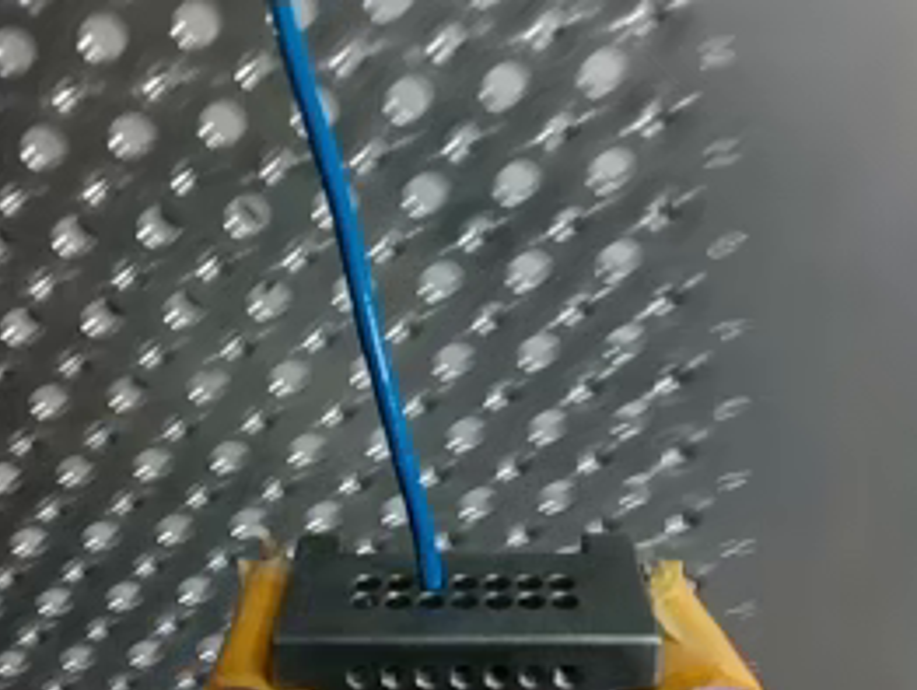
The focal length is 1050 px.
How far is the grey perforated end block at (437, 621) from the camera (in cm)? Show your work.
True size ≈ 4.0 cm
Endpoints: (281, 621), (652, 621)
Size in the image = 652 - 281 = 371 px
Distance = focal length · true size / size in the image = 1050 · 4.0 / 371 = 11.3 cm
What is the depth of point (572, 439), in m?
0.25
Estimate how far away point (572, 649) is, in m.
0.11
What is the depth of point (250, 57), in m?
0.22
